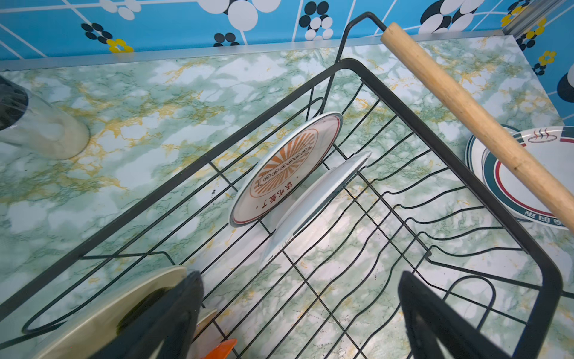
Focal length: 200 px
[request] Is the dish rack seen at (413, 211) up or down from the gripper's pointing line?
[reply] down
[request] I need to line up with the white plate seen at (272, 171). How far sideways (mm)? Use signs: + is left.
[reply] 29
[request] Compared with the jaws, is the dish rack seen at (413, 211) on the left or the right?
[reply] right
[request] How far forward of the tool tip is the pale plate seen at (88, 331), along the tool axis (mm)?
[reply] 31
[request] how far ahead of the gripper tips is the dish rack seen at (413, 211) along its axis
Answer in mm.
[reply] 221
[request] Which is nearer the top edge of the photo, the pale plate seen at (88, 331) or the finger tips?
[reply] the finger tips
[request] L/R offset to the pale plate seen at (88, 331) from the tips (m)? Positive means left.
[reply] 0.17
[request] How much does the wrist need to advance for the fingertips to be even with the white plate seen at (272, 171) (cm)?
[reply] 14
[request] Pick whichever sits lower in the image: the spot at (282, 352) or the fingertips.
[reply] the spot at (282, 352)
